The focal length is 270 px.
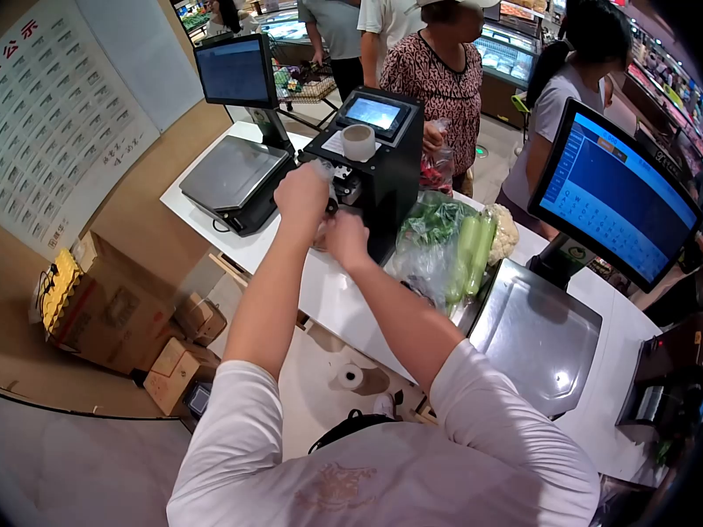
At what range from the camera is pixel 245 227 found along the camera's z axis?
84.0 cm

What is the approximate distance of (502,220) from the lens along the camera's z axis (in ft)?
2.179

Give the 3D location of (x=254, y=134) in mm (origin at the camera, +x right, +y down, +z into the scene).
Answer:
(-421, -569, 1041)

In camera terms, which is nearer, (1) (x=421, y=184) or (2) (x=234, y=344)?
(2) (x=234, y=344)

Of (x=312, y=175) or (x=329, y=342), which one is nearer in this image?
(x=312, y=175)

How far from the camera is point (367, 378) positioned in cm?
132.1

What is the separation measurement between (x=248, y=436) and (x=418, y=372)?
0.227 metres

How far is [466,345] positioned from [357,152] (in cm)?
35.2

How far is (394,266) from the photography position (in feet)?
2.431

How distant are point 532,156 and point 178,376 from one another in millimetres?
1737

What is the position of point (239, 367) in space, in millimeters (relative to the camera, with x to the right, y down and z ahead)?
(-137, 132, 299)

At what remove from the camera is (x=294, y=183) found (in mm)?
389

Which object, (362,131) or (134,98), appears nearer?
(362,131)

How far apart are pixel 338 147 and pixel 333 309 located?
0.435 meters

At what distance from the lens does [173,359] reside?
1.120 meters

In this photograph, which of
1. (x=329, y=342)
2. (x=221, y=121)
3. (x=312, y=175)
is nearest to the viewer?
(x=312, y=175)

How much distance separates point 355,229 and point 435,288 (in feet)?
0.986

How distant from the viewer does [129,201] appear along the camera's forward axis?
857mm

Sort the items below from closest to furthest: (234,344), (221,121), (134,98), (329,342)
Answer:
(234,344)
(134,98)
(221,121)
(329,342)

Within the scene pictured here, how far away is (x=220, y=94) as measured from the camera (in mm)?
1015

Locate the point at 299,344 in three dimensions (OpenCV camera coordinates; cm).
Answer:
(-30.2, 48.1, 153.6)

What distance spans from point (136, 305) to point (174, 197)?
0.514 metres

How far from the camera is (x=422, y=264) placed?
68.4 centimetres
